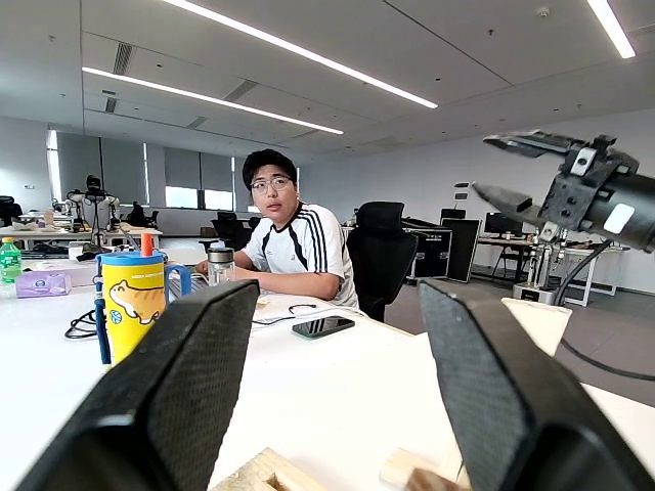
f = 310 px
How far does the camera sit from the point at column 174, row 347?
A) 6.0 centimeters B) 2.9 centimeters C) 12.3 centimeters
A
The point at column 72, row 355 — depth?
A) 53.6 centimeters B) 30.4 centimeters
A
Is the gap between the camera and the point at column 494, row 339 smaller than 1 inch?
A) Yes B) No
B
